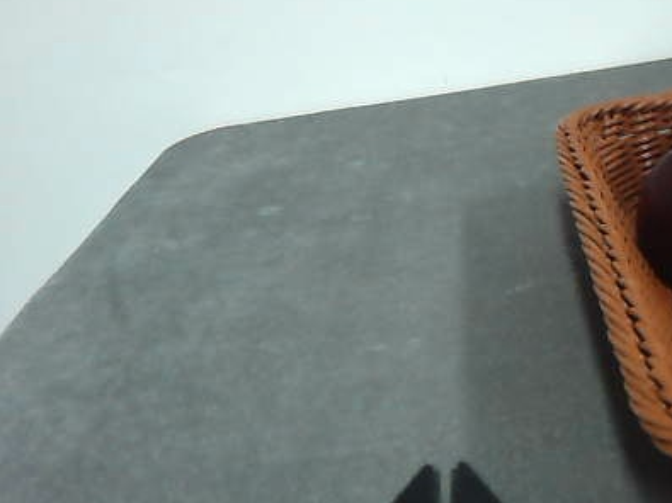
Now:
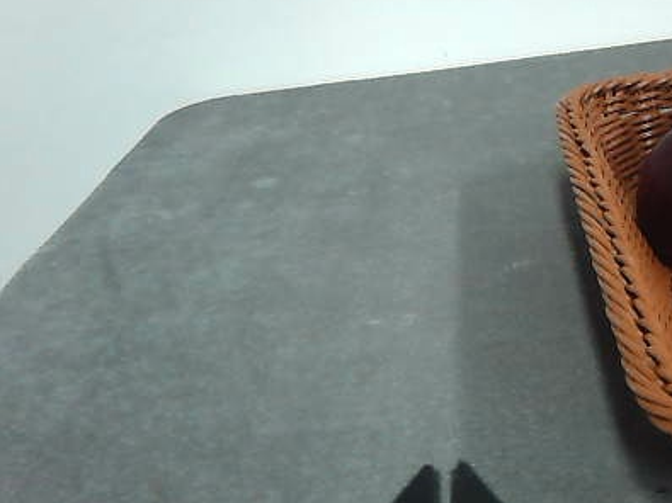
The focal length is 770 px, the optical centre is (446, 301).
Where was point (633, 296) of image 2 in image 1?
[634, 319]
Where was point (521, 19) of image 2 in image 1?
[519, 43]
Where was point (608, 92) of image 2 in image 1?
[605, 115]
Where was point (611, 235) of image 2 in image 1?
[611, 258]
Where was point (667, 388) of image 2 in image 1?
[670, 411]
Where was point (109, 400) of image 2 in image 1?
[118, 430]
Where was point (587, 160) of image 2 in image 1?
[586, 183]
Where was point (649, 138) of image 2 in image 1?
[647, 159]
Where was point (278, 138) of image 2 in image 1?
[281, 166]
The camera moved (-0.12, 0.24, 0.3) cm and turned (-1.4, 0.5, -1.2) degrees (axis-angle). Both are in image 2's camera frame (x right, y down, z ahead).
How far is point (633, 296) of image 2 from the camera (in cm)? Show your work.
Match in image 1: (634, 319)
Lens distortion: small
With the camera's turn undone = (634, 319) rotated by (1.4, -0.5, 1.2) degrees = (627, 304)
Shift in y = 304 - 296 = 8 px, too small to triangulate
Depth by eye ≈ 26.4 cm
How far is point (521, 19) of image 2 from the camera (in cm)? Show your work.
Match in image 1: (519, 43)
Lens distortion: small
With the camera's turn undone = (519, 43) rotated by (1.4, -0.5, 1.2) degrees = (518, 24)
Shift in y = 24 - 19 = 5 px, too small to triangulate
Depth by eye ≈ 68.4 cm
